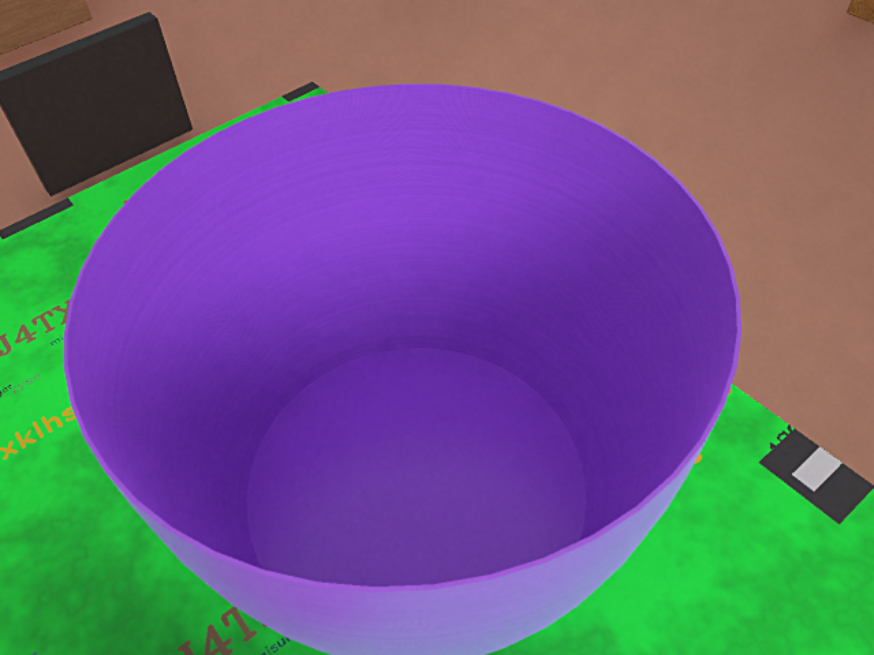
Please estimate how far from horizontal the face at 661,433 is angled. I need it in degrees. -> 80°
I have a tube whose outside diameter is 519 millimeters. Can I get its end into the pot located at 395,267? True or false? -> False
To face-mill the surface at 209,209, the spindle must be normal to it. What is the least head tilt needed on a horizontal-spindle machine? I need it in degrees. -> 3°
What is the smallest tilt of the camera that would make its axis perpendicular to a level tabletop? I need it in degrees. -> 40°
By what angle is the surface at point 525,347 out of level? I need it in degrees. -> 70°
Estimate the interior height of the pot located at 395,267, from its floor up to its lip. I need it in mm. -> 172 millimeters
